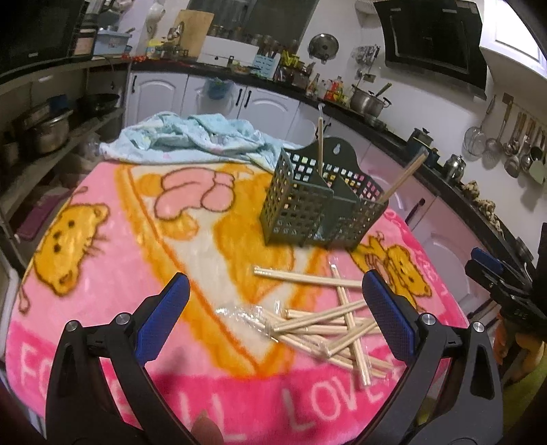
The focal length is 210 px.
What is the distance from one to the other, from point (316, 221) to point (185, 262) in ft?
0.606

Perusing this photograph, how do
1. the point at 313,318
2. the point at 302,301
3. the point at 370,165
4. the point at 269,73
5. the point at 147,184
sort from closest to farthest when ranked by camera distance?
the point at 313,318
the point at 302,301
the point at 147,184
the point at 370,165
the point at 269,73

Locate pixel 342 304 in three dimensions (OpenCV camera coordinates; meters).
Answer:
(0.090, 0.113, 0.250)

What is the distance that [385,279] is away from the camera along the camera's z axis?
1.069 feet

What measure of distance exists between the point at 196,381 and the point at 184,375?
0.012m

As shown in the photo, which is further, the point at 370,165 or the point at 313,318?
the point at 370,165

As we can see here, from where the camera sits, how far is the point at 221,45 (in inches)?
52.90

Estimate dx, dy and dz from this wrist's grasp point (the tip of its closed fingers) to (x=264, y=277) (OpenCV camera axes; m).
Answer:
(-0.011, 0.039, 0.125)

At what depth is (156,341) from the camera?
0.223 ft

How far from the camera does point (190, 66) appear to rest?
102.1cm

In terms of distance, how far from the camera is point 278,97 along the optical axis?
1.316 m

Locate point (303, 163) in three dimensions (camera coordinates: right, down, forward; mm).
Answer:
(45, -82, 309)

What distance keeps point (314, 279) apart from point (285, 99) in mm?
1417

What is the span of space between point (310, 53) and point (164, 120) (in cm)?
178.4

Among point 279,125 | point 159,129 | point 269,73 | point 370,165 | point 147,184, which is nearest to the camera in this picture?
point 147,184

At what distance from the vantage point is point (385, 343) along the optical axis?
21.8 centimetres

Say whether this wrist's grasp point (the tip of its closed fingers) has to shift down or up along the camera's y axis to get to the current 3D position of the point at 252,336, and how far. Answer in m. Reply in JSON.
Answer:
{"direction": "down", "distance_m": 0.085}

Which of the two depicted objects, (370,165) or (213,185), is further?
(370,165)

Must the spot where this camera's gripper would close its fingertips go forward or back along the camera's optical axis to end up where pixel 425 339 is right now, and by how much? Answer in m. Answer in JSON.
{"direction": "back", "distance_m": 0.077}

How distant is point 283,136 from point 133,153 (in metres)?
1.332

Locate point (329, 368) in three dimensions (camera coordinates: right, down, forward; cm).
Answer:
(6.1, 16.2, 18.0)

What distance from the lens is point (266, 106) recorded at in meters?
1.344

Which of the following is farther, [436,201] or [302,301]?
[436,201]

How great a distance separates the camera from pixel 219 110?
127.9 centimetres

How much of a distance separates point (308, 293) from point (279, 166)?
0.174 m

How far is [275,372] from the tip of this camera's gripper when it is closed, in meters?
0.119

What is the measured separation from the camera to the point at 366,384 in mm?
151
